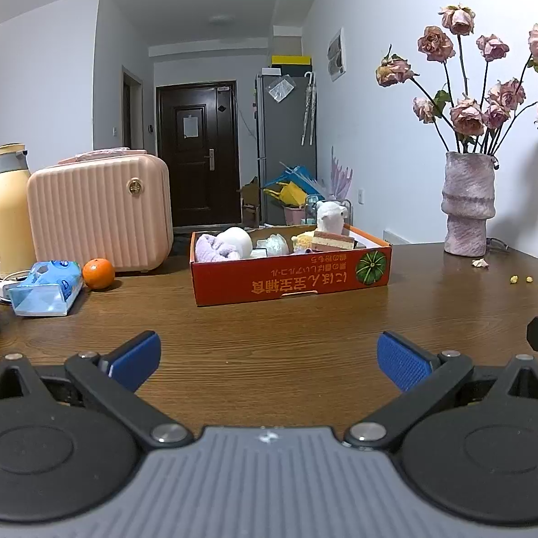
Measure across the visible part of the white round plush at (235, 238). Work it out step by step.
Real size: about 5.8 cm
Endpoints: (225, 230), (251, 251)
Size in pixels = sqrt((251 - 225)^2 + (251 - 230)^2) = 33 px
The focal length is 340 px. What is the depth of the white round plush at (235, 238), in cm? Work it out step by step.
Distance = focal length * real size / size in pixels = 340 * 5.8 / 33 = 59.8 cm
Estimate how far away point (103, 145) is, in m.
2.75
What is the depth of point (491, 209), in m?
0.67
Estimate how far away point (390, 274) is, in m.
0.61
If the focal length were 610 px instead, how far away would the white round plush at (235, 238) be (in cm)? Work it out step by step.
Distance = focal length * real size / size in pixels = 610 * 5.8 / 33 = 107.2 cm
